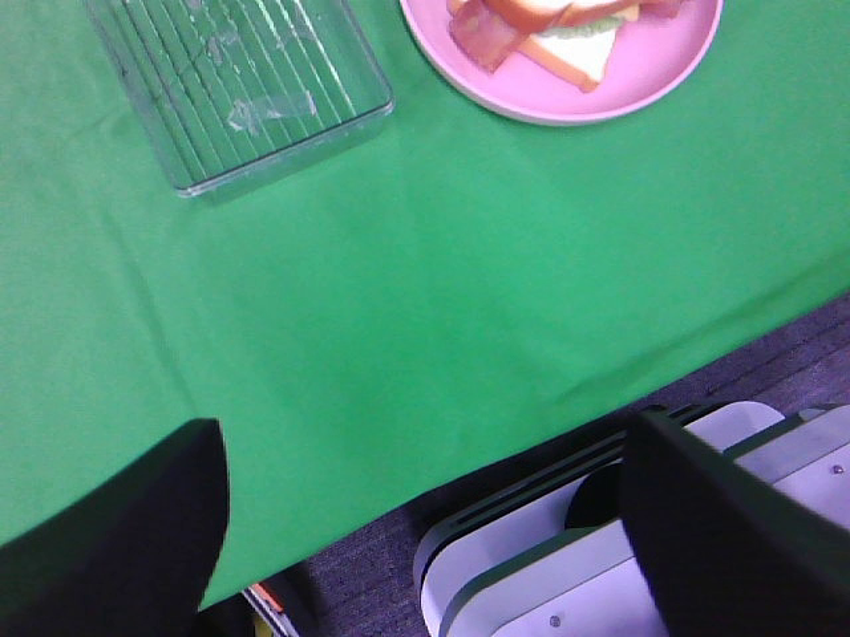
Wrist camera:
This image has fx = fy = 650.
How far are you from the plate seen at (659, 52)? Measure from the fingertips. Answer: Approximately 391 millimeters
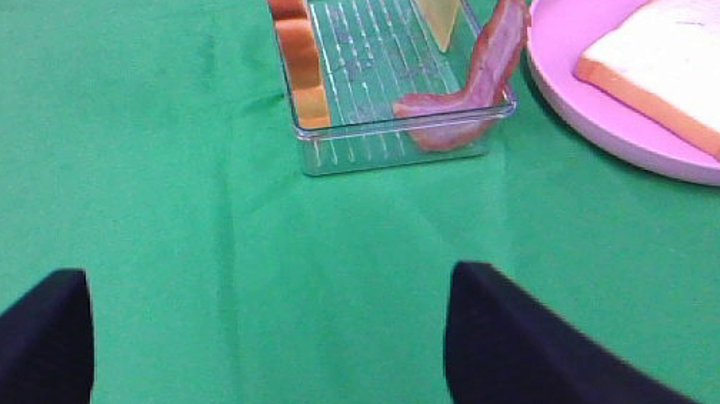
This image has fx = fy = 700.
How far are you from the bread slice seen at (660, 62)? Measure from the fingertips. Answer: Approximately 427 millimeters
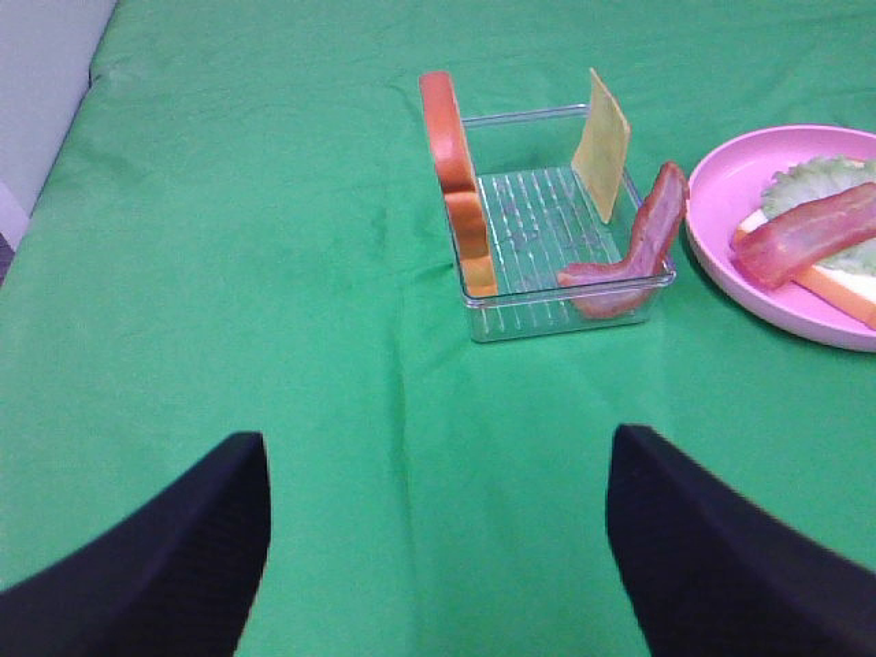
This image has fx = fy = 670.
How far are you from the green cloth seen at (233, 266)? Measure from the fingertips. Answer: Approximately 414 millimeters
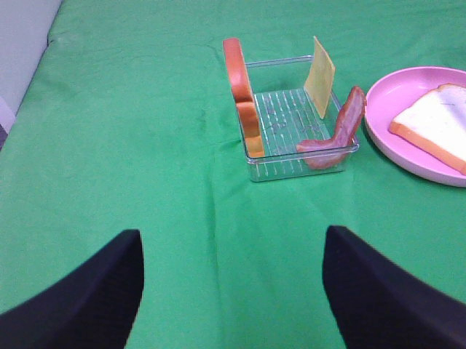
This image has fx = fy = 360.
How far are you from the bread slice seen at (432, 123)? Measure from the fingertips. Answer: Approximately 428 millimeters
